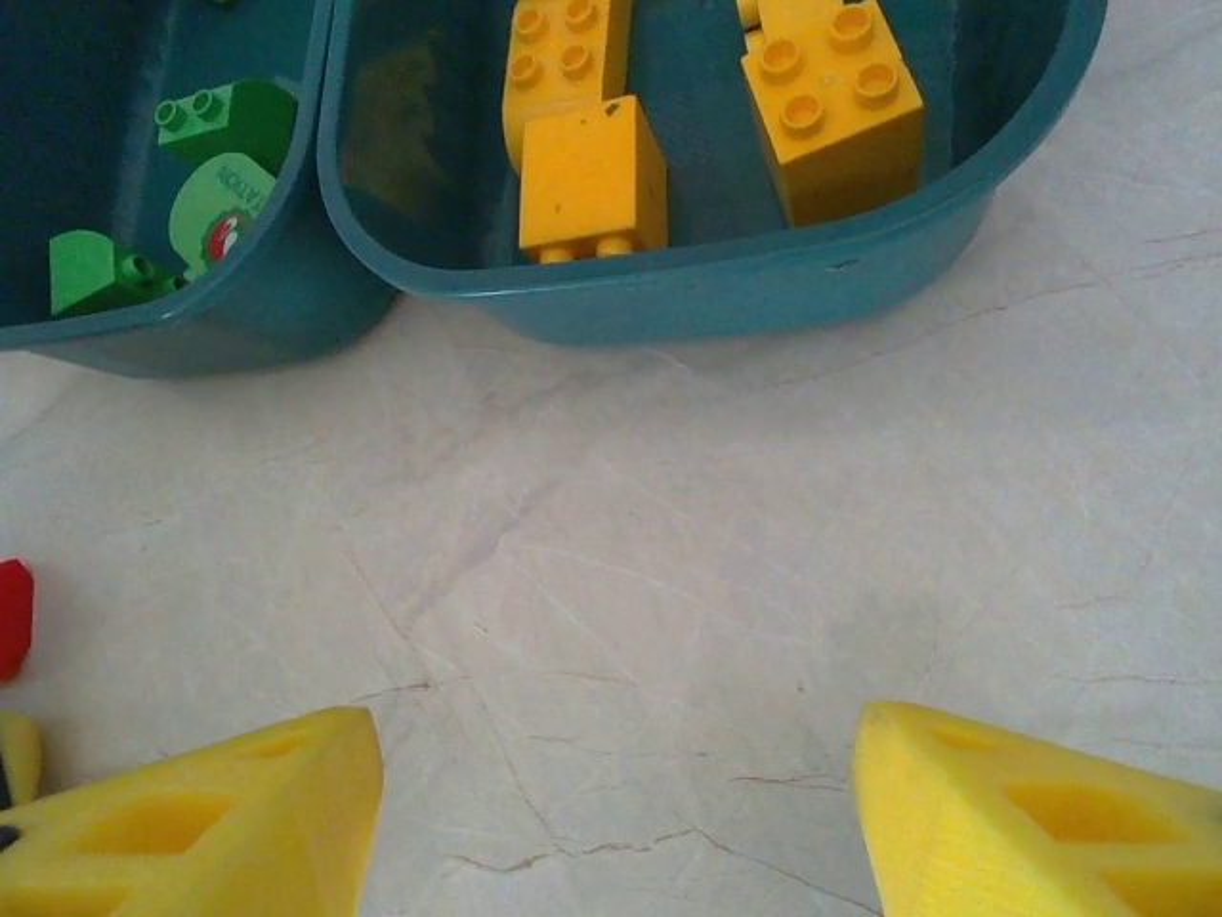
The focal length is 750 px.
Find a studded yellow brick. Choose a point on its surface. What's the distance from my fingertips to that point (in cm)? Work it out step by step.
Where the fingertips would meet: pixel (614, 744), depth ≈ 9.3 cm
Studded yellow brick: pixel (833, 86), depth ≈ 16.5 cm
Ahead = object depth − fingertip depth = 16.5 − 9.3 = 7.2 cm
Right of the fingertips ≈ 5.0 cm
Down from the fingertips ≈ -11.8 cm
Straight-line distance = √(ahead² + right² + down²) = √(7.2² + 5.0² + (-11.8)²) = 14.7 cm
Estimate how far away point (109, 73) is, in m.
0.29
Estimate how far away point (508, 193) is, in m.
0.23
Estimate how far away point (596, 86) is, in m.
0.21
